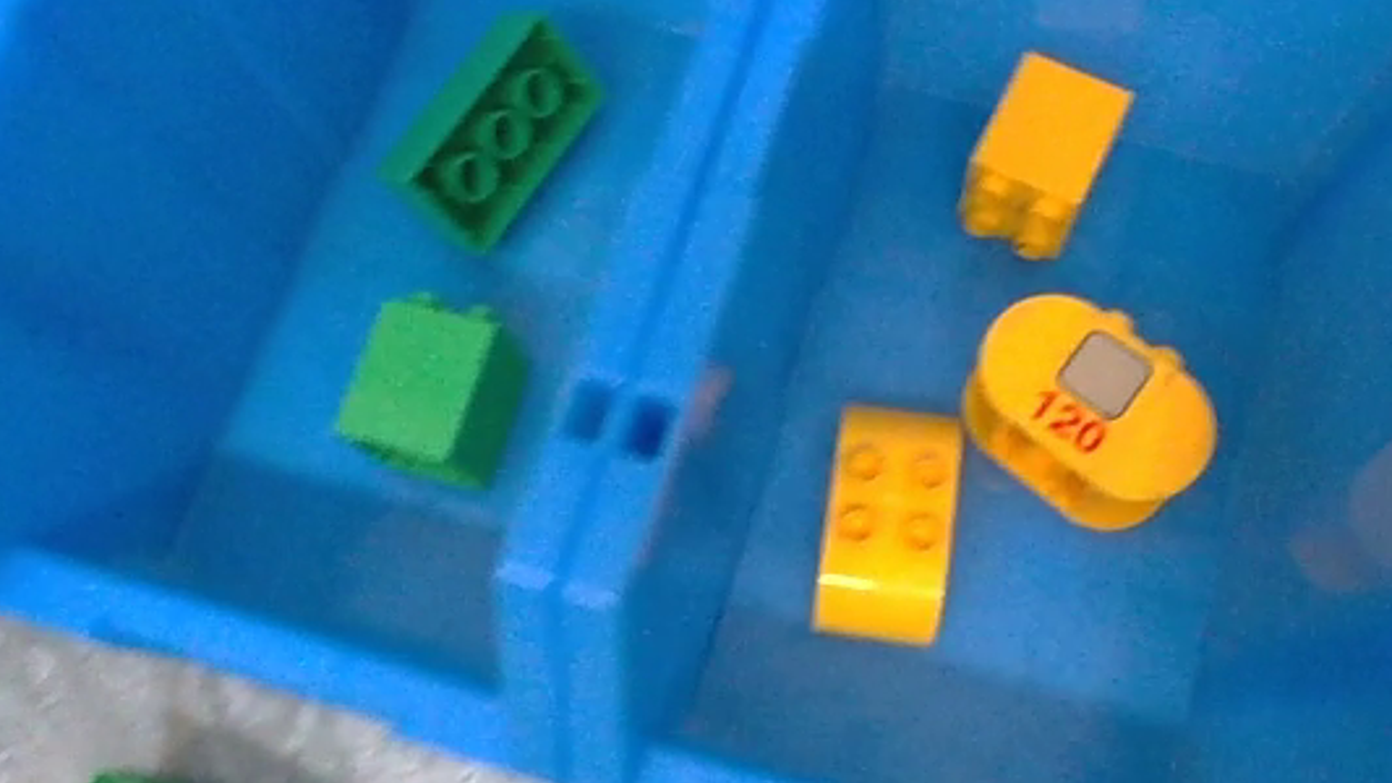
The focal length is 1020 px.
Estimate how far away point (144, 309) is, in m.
0.250
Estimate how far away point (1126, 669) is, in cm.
26.9
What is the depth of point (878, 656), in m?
0.271
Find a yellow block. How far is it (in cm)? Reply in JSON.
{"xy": [1056, 118], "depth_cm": 27.5}
